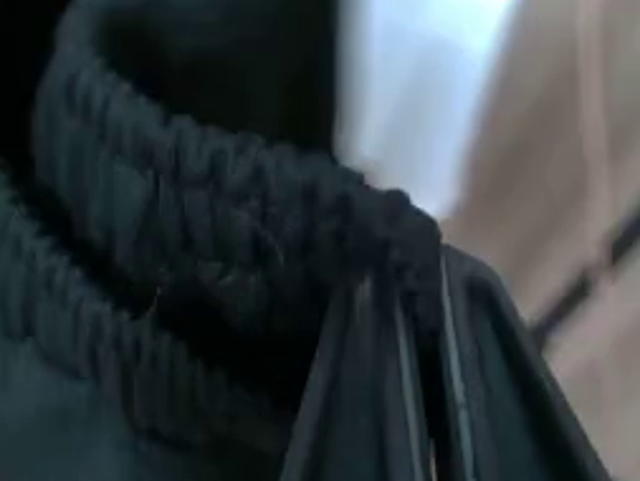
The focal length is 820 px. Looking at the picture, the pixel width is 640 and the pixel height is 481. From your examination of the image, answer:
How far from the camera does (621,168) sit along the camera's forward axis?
690 millimetres

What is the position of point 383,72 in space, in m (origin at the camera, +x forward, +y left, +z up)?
(0.656, -0.051, 0.130)

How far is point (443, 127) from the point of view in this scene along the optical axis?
68.6 cm

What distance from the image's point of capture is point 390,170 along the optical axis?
73.2 cm

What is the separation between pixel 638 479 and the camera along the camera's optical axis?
88.7 centimetres

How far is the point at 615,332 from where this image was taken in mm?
841

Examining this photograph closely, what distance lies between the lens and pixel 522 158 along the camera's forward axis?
0.77m

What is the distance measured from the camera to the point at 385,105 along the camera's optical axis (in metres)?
0.68

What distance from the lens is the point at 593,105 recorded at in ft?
2.26

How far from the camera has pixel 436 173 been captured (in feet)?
2.34
